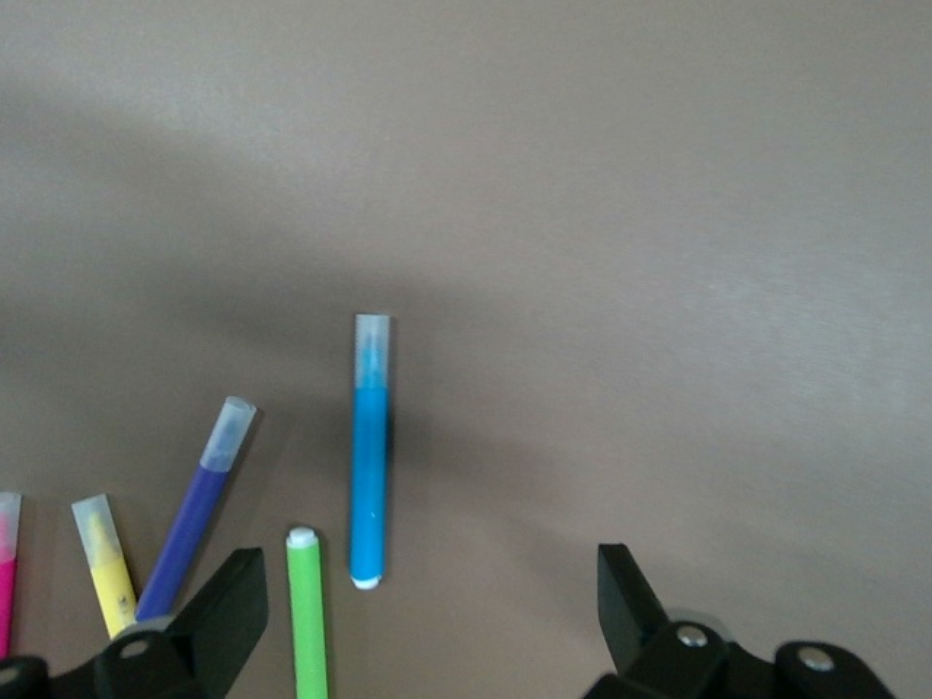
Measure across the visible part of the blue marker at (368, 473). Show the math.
True size ≈ 13.1 cm
Edges: (366, 589), (373, 315)
Apparent size = sqrt((373 - 366)^2 + (589 - 315)^2) = 274 px
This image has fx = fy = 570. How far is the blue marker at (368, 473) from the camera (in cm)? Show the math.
Depth = focal length * true size / apparent size = 570 * 13.1 / 274 = 27.3 cm
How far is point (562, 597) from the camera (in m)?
0.268
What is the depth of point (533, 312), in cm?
26.0
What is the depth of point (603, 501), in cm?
26.2
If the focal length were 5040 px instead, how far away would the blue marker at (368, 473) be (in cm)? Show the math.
Depth = focal length * true size / apparent size = 5040 * 13.1 / 274 = 241.0 cm
